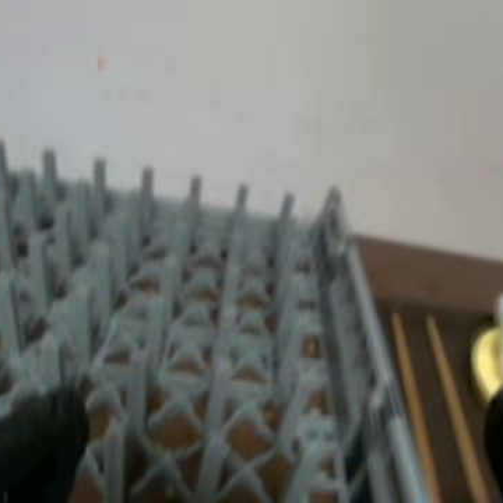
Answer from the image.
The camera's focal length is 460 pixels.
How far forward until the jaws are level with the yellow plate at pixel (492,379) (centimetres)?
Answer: 27.7 cm
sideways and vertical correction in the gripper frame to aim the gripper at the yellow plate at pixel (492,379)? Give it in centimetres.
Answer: 21.1 cm to the right / 23.9 cm down
